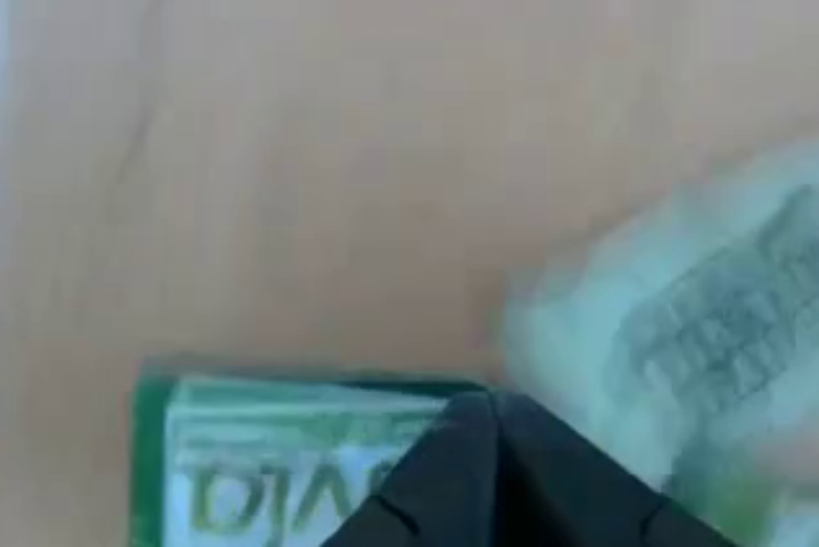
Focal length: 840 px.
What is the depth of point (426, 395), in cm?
10.4
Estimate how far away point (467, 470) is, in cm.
8.1
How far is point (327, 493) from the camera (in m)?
0.103
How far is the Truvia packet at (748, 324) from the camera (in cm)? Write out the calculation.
True size ≈ 3.4 cm
Opposite edges: (689, 189), (795, 428)
Size in the image = √((795 − 689)² + (428 − 189)²) = 261 px
Distance from the camera = focal length × true size / size in the image = 840 × 3.4 / 261 = 10.9 cm
